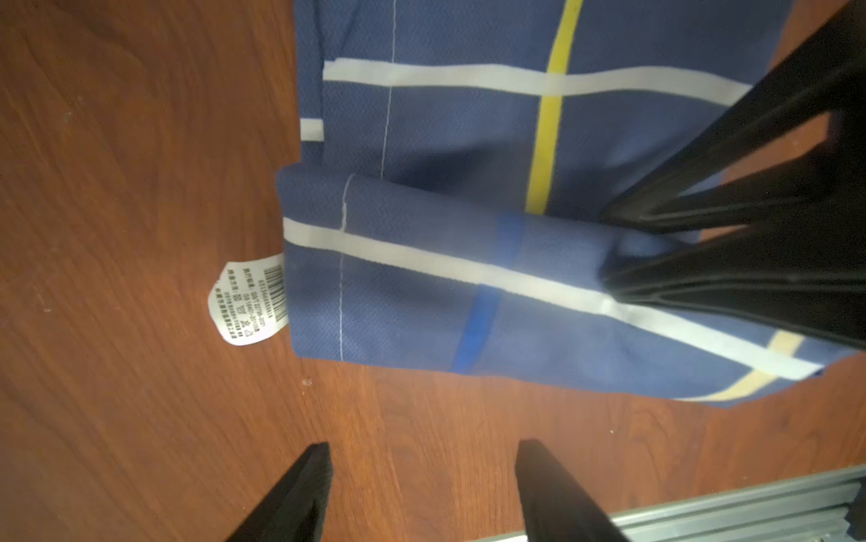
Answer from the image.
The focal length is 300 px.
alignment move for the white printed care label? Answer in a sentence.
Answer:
For a straight-on approach to the white printed care label, shift the end effector 94 mm to the left and 7 mm up.
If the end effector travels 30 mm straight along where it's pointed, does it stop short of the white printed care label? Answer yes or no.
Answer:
yes
